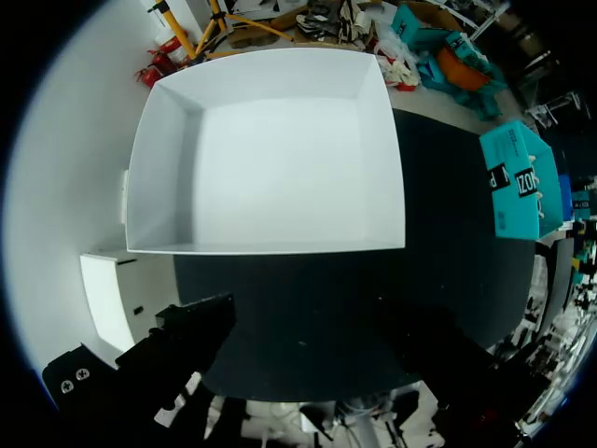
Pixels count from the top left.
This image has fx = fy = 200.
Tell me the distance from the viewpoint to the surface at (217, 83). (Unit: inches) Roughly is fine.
10 in.
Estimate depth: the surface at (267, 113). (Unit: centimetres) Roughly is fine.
33 cm.
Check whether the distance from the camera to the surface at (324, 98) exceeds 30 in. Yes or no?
No.
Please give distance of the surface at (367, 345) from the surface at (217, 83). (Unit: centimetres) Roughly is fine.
59 cm.
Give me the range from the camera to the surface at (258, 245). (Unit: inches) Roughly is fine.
12 in.
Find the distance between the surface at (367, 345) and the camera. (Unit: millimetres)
347 mm.
